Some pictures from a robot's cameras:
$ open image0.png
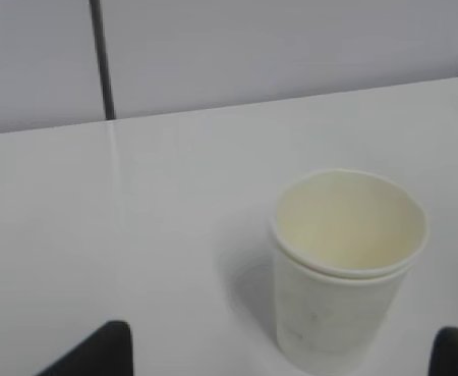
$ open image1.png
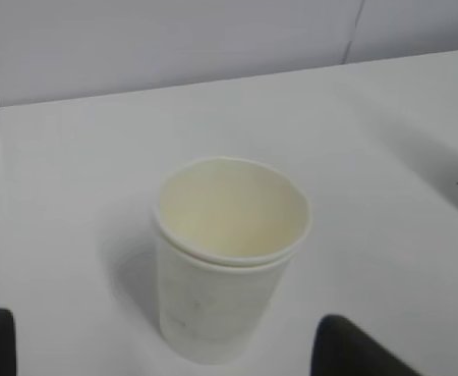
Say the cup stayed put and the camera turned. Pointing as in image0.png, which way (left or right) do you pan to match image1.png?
right
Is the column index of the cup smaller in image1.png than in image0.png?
yes
